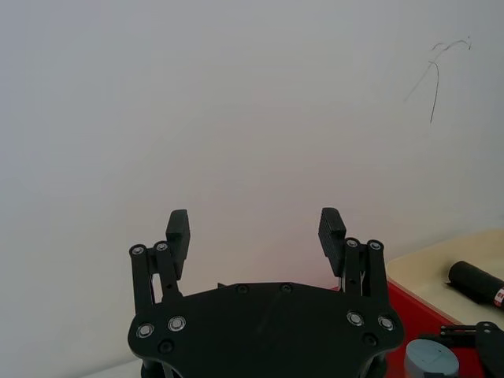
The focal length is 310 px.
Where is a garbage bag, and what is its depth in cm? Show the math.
Location: (479, 282)
Edge pixels: (471, 300), (485, 272)
Size in the image = sqrt((485 - 471)^2 + (300 - 272)^2) = 31 px
Physical size ≈ 5.9 cm
Distance = focal length * physical size / size in the image = 310 * 5.9 / 31 = 59.0 cm
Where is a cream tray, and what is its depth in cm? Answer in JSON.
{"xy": [418, 271], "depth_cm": 59.5}
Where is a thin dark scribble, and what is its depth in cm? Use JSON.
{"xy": [437, 79], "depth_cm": 55.0}
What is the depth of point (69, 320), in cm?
40.9
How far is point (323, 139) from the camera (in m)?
0.491
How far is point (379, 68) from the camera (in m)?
0.493
